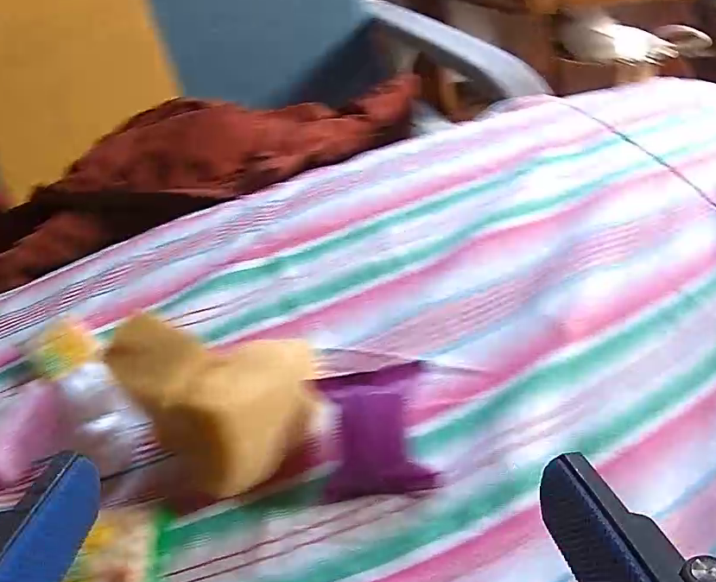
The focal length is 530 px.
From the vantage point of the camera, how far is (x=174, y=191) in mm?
498

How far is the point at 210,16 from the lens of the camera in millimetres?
810

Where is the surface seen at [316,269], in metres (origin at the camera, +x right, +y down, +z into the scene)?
(-0.029, -0.015, 0.371)

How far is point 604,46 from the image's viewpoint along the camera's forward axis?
0.854 m

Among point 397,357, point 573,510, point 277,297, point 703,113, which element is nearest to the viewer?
point 573,510

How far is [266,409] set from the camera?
0.229 m

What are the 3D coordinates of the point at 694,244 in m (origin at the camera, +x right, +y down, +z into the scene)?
(0.235, -0.033, 0.315)

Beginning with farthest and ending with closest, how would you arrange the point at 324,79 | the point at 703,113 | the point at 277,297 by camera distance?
1. the point at 324,79
2. the point at 703,113
3. the point at 277,297

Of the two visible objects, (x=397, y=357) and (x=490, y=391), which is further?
(x=397, y=357)

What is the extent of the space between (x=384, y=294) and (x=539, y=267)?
10.2cm

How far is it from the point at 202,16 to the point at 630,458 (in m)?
0.898

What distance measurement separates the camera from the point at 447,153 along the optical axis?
0.452 metres

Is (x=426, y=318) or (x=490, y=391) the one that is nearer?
(x=490, y=391)

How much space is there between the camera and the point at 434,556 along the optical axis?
21.0cm

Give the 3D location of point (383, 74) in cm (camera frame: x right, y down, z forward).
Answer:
(5.2, -40.8, 94.6)

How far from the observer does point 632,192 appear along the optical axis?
0.369 meters

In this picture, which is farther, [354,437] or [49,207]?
[49,207]

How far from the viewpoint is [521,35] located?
814 millimetres

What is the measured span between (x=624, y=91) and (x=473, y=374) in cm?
40.9

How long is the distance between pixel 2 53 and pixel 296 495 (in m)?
0.935

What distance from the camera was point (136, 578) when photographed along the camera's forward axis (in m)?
0.204

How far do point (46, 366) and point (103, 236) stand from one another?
0.239 meters

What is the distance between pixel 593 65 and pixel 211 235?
0.805 meters
